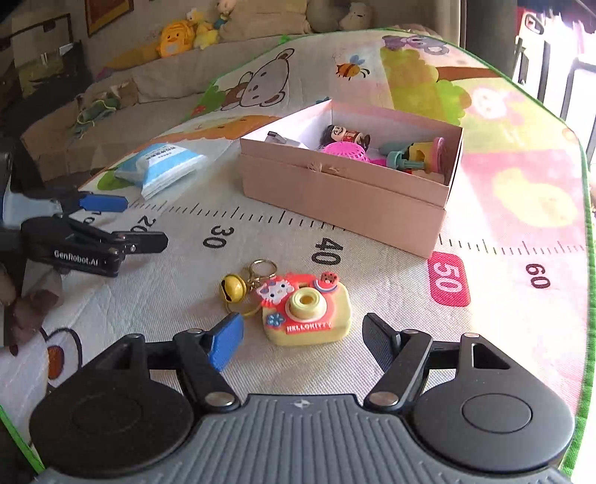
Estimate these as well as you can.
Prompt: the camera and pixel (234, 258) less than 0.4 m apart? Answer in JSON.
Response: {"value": true}

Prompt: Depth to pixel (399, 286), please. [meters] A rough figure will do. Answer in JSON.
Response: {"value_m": 0.20}

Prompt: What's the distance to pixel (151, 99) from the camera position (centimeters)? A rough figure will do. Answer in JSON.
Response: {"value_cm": 137}

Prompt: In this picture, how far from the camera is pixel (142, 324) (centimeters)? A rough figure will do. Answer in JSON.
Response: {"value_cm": 17}

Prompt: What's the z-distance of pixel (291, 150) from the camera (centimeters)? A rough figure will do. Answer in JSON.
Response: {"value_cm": 23}

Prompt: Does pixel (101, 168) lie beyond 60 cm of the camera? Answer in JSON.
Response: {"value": true}

